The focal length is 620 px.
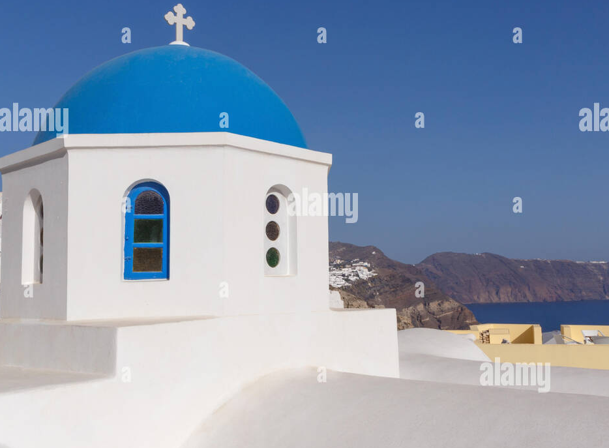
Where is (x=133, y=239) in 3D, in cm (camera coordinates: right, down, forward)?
(-191, 18, 693)

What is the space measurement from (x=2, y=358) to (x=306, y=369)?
323cm

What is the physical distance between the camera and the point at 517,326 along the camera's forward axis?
27.5m

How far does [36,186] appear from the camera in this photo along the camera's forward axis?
7377mm

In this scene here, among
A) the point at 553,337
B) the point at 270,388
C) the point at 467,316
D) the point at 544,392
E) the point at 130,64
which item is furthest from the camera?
the point at 467,316

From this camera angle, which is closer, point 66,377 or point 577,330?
point 66,377

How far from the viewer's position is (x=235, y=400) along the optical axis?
6.40m

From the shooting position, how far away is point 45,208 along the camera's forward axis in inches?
282

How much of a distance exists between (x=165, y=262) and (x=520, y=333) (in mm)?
23309

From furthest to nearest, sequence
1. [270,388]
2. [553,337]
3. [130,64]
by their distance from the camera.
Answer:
[553,337]
[130,64]
[270,388]

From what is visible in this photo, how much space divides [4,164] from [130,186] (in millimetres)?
2136

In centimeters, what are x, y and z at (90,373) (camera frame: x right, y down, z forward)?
(-198, 139, 573)

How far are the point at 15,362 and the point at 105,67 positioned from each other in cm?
377

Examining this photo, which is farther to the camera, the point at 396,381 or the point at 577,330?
the point at 577,330

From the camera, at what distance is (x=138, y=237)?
6.97 metres

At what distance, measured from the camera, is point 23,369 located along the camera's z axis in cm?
625

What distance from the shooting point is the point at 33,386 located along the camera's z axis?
16.9ft

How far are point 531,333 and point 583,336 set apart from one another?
9.35 ft

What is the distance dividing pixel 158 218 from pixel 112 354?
185 centimetres

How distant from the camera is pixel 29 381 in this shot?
5467 mm

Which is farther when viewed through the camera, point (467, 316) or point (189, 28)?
point (467, 316)

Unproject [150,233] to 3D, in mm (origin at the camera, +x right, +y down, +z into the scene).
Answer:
(-1734, 104, 6988)

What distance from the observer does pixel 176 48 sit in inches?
319
